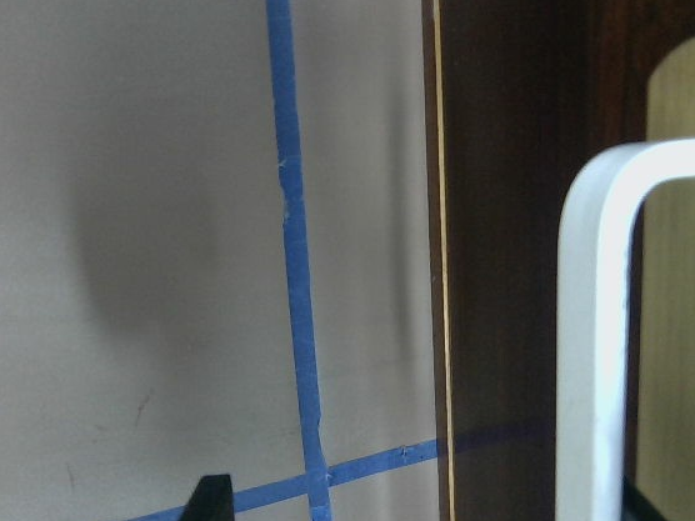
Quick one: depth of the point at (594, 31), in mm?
158 millimetres.

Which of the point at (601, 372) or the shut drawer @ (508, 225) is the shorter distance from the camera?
The point at (601, 372).

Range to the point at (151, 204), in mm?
230 millimetres.

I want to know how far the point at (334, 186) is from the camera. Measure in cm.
25.4 centimetres.

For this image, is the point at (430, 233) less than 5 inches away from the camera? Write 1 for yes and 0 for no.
0

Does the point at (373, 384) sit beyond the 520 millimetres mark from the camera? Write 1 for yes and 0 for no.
0

